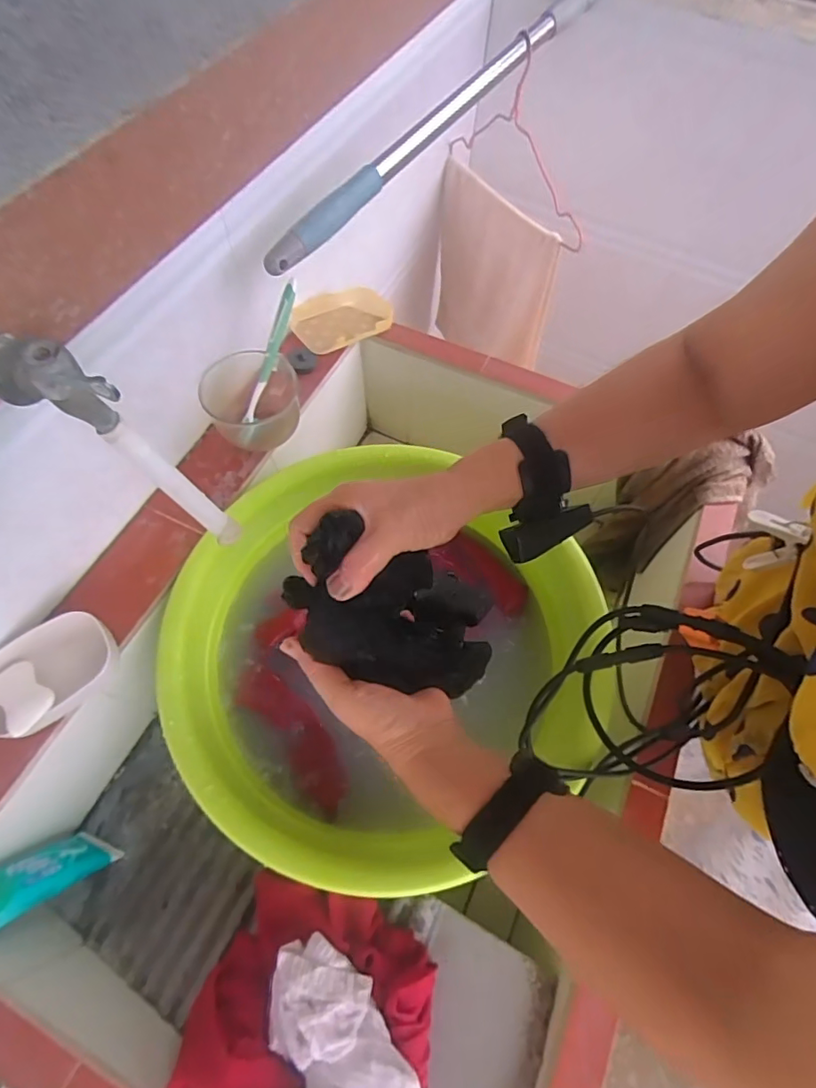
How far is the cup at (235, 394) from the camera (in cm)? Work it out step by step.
Edge pixels: (252, 350), (252, 452)
True size parallel to the image plane ≈ 11.6 cm
Size in the image = 452 - 350 = 102 px
Focal length ≈ 520 px
Depth = focal length · true size / size in the image = 520 · 11.6 / 102 = 59.1 cm
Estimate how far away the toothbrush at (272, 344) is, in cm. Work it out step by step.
Edge pixels: (294, 281), (250, 423)
True size parallel to the image plane ≈ 16.5 cm
Size in the image = √((294 - 250)² + (423 - 281)²) = 149 px
Depth = focal length · true size / size in the image = 520 · 16.5 / 149 = 57.6 cm
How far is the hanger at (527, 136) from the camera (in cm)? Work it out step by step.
Edge pixels: (451, 141), (579, 253)
True size parallel to the image plane ≈ 24.9 cm
Size in the image = √((579 - 451)² + (253 - 141)²) = 170 px
Depth = focal length · true size / size in the image = 520 · 24.9 / 170 = 76.2 cm
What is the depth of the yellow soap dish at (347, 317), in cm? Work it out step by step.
Edge pixels: (294, 335), (387, 301)
True size parallel to the image plane ≈ 13.4 cm
Size in the image = √((387 - 294)² + (335 - 301)²) = 99 px
Depth = focal length · true size / size in the image = 520 · 13.4 / 99 = 70.4 cm
